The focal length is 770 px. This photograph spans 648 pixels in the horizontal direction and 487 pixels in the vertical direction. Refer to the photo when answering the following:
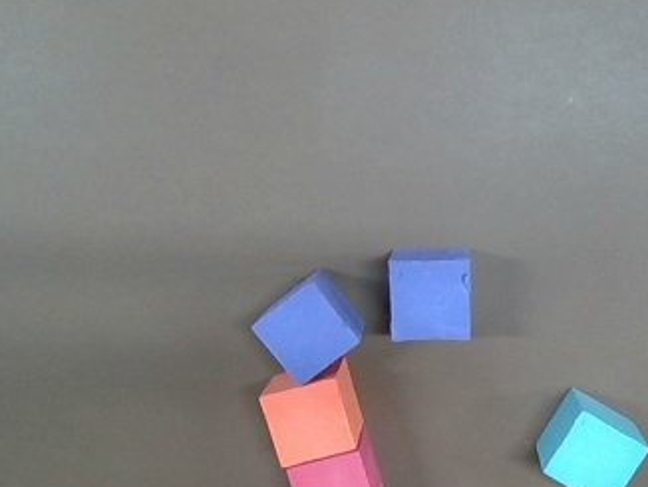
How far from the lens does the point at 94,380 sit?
0.676m

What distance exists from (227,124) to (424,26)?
0.173 meters

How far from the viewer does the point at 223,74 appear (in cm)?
62.5

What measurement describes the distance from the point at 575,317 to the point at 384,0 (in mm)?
292

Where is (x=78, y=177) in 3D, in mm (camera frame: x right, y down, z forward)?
(-195, -53, 656)

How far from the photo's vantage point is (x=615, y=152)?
1.902 ft

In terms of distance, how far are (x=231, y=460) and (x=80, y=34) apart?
0.367 metres

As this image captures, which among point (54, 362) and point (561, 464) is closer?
point (561, 464)

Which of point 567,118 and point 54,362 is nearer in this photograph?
point 567,118

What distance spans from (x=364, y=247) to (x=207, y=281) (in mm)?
133

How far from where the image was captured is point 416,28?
1.954 ft

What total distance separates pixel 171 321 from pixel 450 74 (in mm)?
303

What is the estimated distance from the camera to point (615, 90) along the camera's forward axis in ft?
1.884

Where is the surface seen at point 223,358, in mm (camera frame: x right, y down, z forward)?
(-82, 96, 657)

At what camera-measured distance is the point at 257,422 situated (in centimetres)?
65.9

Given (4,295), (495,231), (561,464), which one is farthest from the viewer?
(4,295)

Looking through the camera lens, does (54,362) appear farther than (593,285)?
Yes

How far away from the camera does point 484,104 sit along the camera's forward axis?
59.4 centimetres

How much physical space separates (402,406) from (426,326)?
106mm

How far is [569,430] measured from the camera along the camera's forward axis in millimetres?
560

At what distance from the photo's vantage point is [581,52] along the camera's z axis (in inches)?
22.66

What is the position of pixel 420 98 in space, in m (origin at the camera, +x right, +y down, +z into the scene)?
(0.076, -0.114, 0.602)

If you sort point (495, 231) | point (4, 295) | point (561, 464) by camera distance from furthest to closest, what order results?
point (4, 295) > point (495, 231) > point (561, 464)
